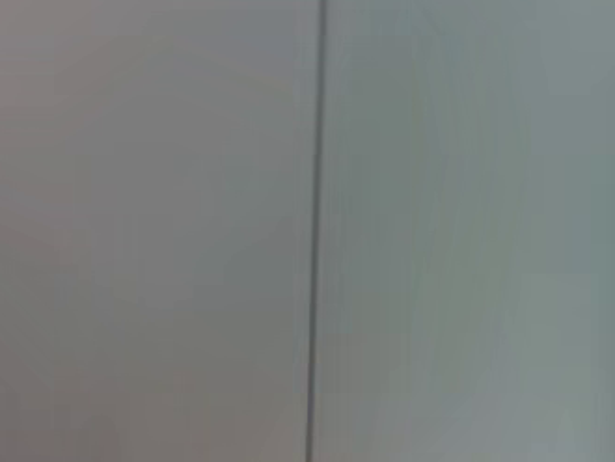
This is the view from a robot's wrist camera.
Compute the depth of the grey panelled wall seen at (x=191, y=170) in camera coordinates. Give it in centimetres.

Roughly 54.1 centimetres.

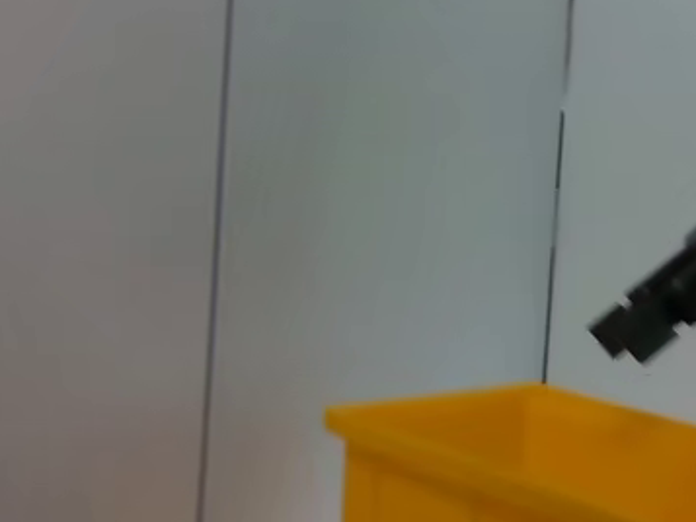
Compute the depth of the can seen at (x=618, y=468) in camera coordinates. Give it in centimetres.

Roughly 58.3 centimetres.

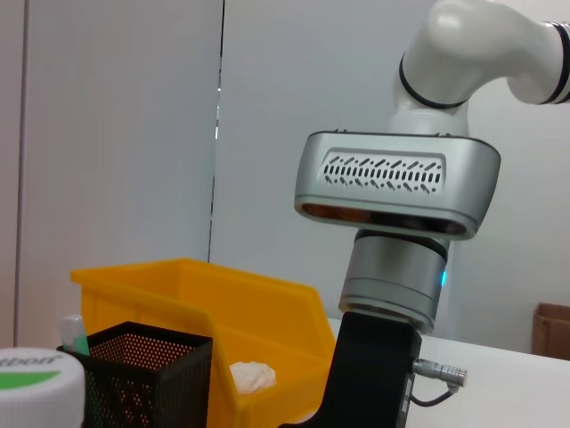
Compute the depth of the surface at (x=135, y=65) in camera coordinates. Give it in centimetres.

Roughly 72.5 centimetres.

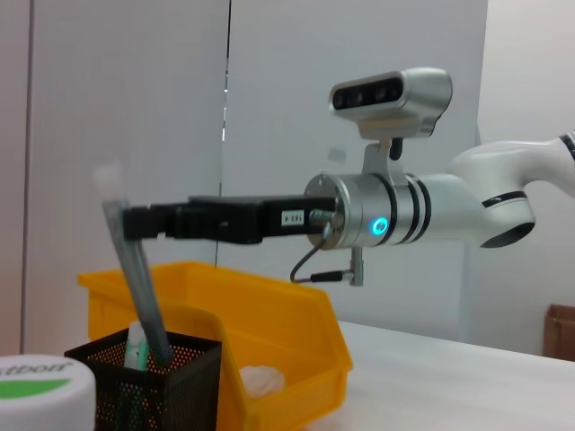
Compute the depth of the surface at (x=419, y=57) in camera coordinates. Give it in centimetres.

Roughly 83.8 centimetres.

